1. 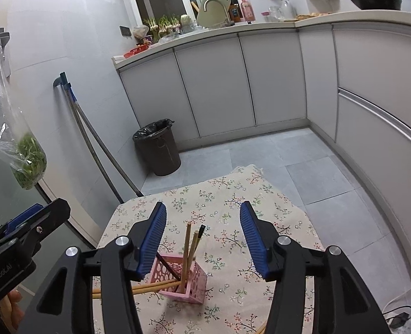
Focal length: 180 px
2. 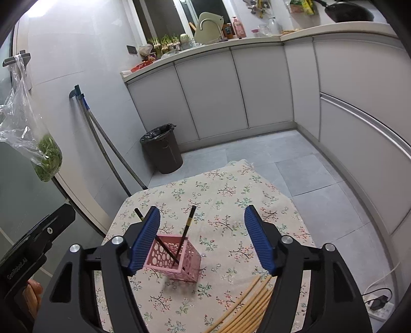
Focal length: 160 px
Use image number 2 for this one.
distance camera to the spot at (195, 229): 38.9 centimeters
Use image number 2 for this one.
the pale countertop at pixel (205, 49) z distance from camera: 83.8 centimeters
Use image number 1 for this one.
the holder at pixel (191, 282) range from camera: 23.9 centimeters
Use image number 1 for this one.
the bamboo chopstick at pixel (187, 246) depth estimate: 20.3 centimeters
